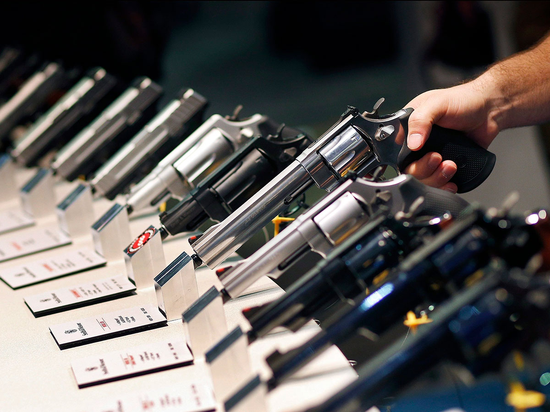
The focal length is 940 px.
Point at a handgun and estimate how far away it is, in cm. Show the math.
Location: (330, 171)
Opposite edges: (193, 241), (457, 132)
Size in the image = √((457 − 193)² + (241 − 132)²) = 286 px
True size ≈ 29.4 cm
Distance from the camera = focal length × true size ÷ size in the image = 940 × 29.4 ÷ 286 = 96.6 cm
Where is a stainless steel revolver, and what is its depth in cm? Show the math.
Location: (338, 225)
Opposite edges: (217, 273), (448, 192)
Size in the image = √((448 − 217)² + (273 − 192)²) = 245 px
True size ≈ 22.3 cm
Distance from the camera = focal length × true size ÷ size in the image = 940 × 22.3 ÷ 245 = 85.6 cm
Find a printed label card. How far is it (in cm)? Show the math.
Location: (131, 362)
Opposite edges: (74, 373), (189, 351)
Size in the image = √((189 − 74)² + (373 − 351)²) = 117 px
True size ≈ 10.5 cm
Distance from the camera = focal length × true size ÷ size in the image = 940 × 10.5 ÷ 117 = 84.4 cm
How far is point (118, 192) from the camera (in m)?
1.329
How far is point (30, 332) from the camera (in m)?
0.941
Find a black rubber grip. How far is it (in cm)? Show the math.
Location: (452, 151)
Opposite edges: (404, 134), (490, 170)
Size in the image = √((490 − 404)² + (170 − 134)²) = 93 px
True size ≈ 9.9 cm
Distance from the camera = focal length × true size ÷ size in the image = 940 × 9.9 ÷ 93 = 100.1 cm
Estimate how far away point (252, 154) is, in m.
1.060
